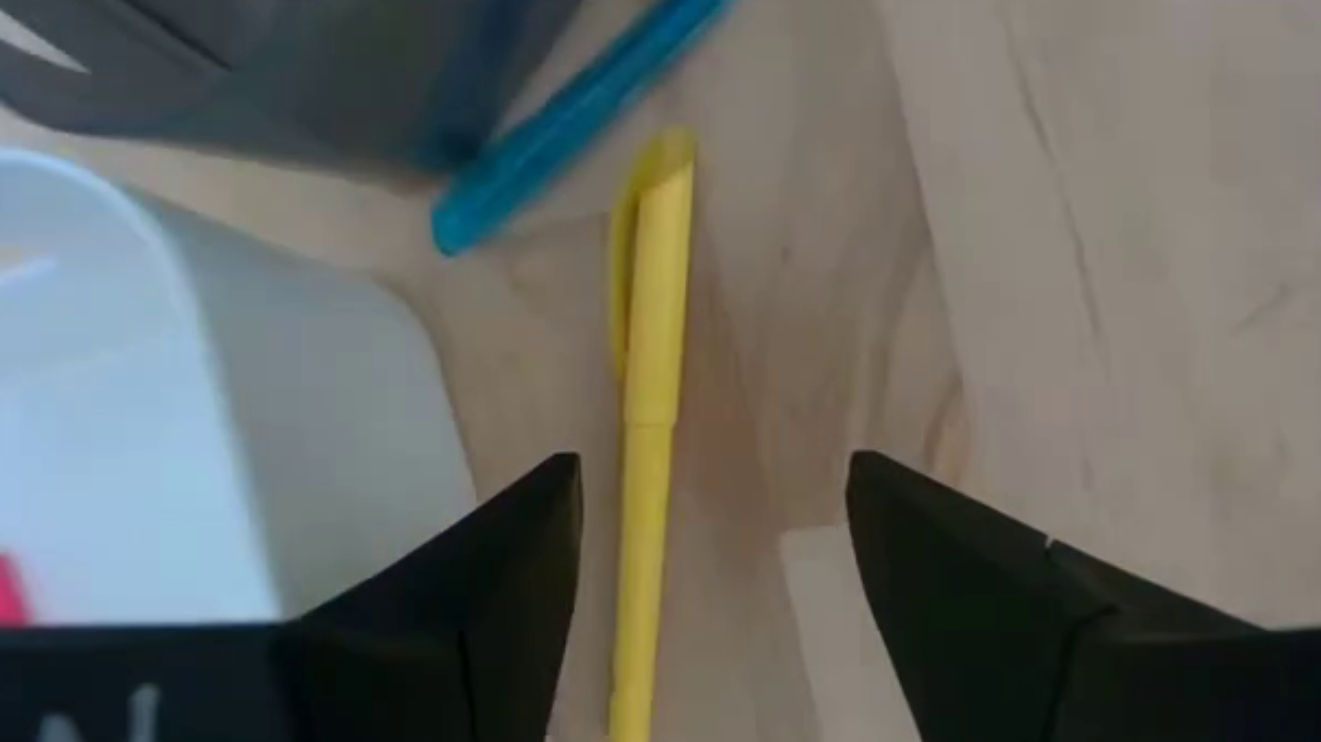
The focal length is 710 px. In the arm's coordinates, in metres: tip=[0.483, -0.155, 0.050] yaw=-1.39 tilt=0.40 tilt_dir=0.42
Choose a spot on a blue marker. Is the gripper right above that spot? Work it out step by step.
Blue marker: pixel (586, 110)
Going straight down, the gripper lands at: (725, 461)
Gap right in the image ~ -0.029 m
Gap up in the image ~ 0.075 m
Image right, in the arm's axes = (cos(yaw), sin(yaw)) = (cos(-1.39), sin(-1.39)) = (0.180, -0.984)
Image up, in the arm's axes = (-sin(yaw), cos(yaw)) = (0.984, 0.180)
Move = gap right * image right + gap up * image up = -0.029 * (0.180, -0.984) + 0.075 * (0.984, 0.180) = (0.069, 0.042) m
New position = tip + move = (0.483, -0.155) + (0.069, 0.042) = (0.552, -0.113) m
Length of the move = sqrt(0.069**2 + 0.042**2) = 0.081 m
Lined up (within 0.02 m)? 0.081 >= 0.02, so no
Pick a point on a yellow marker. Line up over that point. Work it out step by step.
Yellow marker: pixel (649, 404)
Going straight down, the gripper lands at: (725, 461)
Gap right in the image ~ -0.016 m
Gap up in the image ~ 0.013 m
Image right, in the arm's axes = (cos(yaw), sin(yaw)) = (cos(-1.39), sin(-1.39)) = (0.180, -0.984)
Image up, in the arm's axes = (-sin(yaw), cos(yaw)) = (0.984, 0.180)
Move = gap right * image right + gap up * image up = -0.016 * (0.180, -0.984) + 0.013 * (0.984, 0.180) = (0.010, 0.018) m
New position = tip + move = (0.483, -0.155) + (0.010, 0.018) = (0.493, -0.137) m
Length of the move = sqrt(0.010**2 + 0.018**2) = 0.021 m
Lined up to begin with (within 0.02 m)? 0.021 >= 0.02, so no
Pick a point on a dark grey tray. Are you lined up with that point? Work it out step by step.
Dark grey tray: pixel (280, 55)
Going straight down, the gripper lands at: (725, 461)
Gap right in the image ~ -0.054 m
Gap up in the image ~ 0.058 m
Image right, in the arm's axes = (cos(yaw), sin(yaw)) = (cos(-1.39), sin(-1.39)) = (0.180, -0.984)
Image up, in the arm's axes = (-sin(yaw), cos(yaw)) = (0.984, 0.180)
Move = gap right * image right + gap up * image up = -0.054 * (0.180, -0.984) + 0.058 * (0.984, 0.180) = (0.047, 0.064) m
New position = tip + move = (0.483, -0.155) + (0.047, 0.064) = (0.530, -0.091) m
Length of the move = sqrt(0.047**2 + 0.064**2) = 0.079 m
Lined up (within 0.02 m)? 0.079 >= 0.02, so no
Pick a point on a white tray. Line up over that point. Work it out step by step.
White tray: pixel (171, 404)
Going straight down, the gripper lands at: (725, 461)
Gap right in the image ~ -0.132 m
Gap up in the image ~ 0.013 m
Image right, in the arm's axes = (cos(yaw), sin(yaw)) = (cos(-1.39), sin(-1.39)) = (0.180, -0.984)
Image up, in the arm's axes = (-sin(yaw), cos(yaw)) = (0.984, 0.180)
Move = gap right * image right + gap up * image up = -0.132 * (0.180, -0.984) + 0.013 * (0.984, 0.180) = (-0.011, 0.132) m
New position = tip + move = (0.483, -0.155) + (-0.011, 0.132) = (0.472, -0.023) m
Length of the move = sqrt((-0.011)**2 + 0.132**2) = 0.132 m
Lined up to begin with (within 0.02 m)? 0.132 >= 0.02, so no
